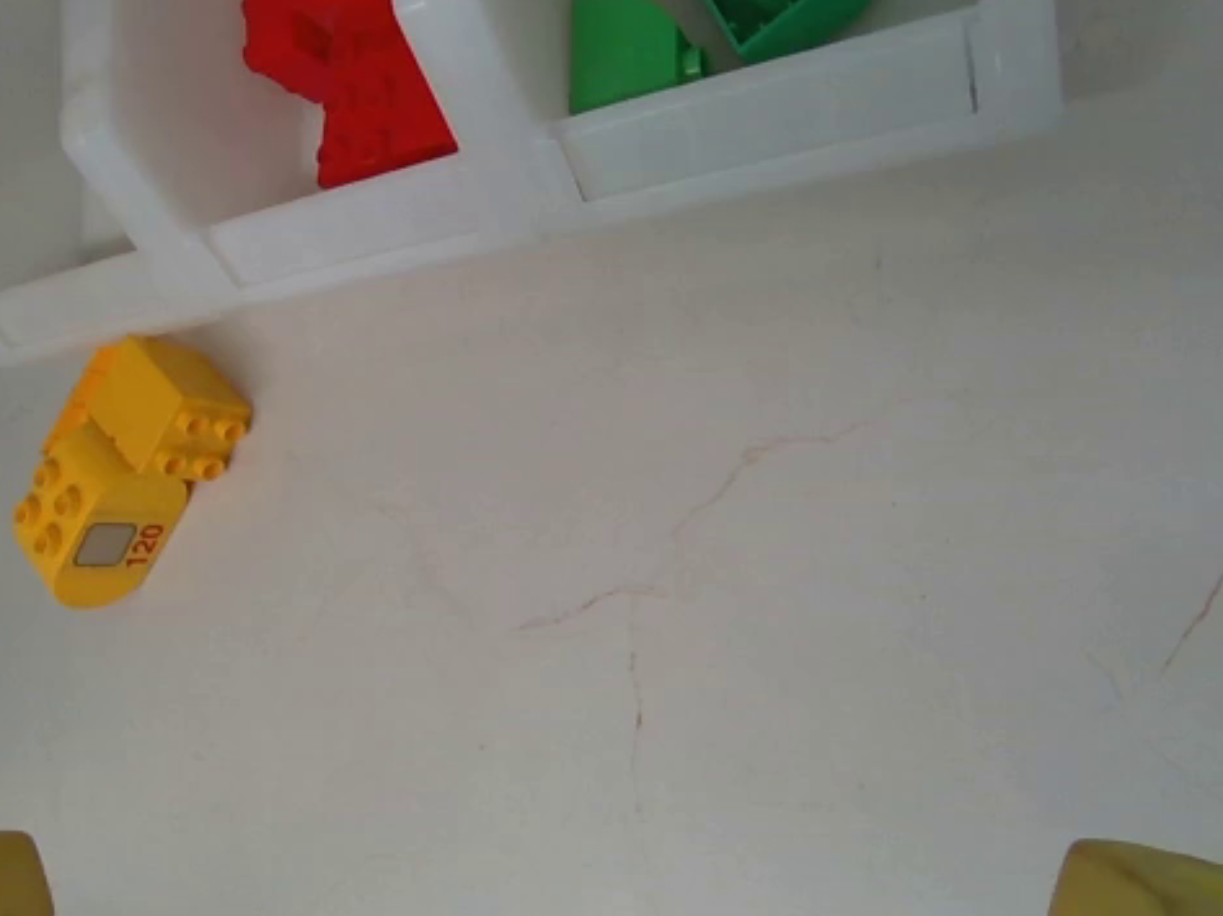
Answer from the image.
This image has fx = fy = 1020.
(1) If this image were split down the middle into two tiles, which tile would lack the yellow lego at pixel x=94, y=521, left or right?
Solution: Right
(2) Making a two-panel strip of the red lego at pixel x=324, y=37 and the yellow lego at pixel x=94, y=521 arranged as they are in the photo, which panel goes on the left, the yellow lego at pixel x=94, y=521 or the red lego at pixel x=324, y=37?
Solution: The yellow lego
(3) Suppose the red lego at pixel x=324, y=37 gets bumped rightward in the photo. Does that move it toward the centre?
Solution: Yes
